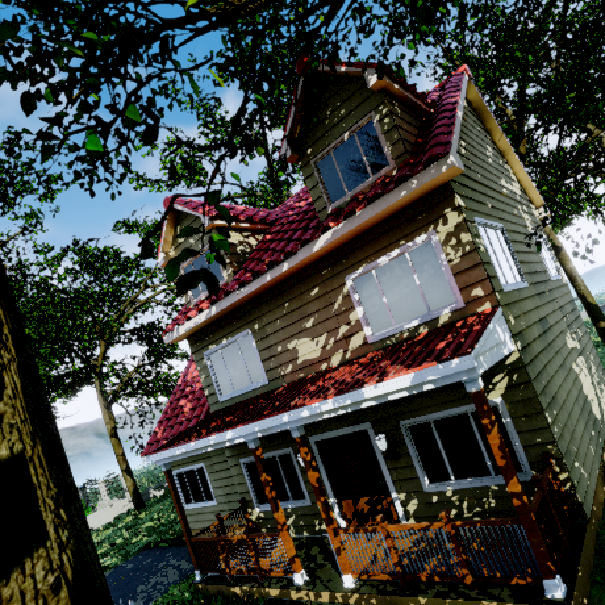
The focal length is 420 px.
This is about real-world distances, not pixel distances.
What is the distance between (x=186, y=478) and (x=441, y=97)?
1343 centimetres

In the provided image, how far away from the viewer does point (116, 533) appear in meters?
19.2

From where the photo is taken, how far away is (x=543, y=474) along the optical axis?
19.4 ft

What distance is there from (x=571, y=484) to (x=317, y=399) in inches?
161

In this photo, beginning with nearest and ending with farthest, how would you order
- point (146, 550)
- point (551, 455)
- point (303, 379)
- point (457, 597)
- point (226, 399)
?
point (457, 597), point (551, 455), point (303, 379), point (226, 399), point (146, 550)

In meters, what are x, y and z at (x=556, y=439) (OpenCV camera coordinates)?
(3.95, 2.13, 6.21)

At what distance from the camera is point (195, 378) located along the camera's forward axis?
1594 centimetres

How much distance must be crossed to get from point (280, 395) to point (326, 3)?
6.59m

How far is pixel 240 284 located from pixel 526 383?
6.25 metres

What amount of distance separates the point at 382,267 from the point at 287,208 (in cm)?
549

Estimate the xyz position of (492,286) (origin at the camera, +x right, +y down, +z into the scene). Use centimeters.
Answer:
(305, -25, 666)

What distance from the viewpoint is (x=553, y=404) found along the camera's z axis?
22.3 feet

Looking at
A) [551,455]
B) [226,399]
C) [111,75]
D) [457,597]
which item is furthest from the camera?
[226,399]

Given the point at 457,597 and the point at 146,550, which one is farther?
the point at 146,550

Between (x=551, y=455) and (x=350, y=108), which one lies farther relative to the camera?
(x=350, y=108)

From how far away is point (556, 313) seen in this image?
9.85 metres

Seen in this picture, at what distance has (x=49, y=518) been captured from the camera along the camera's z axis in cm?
210

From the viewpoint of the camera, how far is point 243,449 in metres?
10.7

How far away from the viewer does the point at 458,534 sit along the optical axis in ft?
17.8

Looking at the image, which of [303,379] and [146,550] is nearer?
[303,379]

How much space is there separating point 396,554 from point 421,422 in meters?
2.34

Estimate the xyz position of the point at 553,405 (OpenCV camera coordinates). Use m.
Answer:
(4.20, 1.74, 6.76)

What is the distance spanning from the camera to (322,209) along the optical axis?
860cm
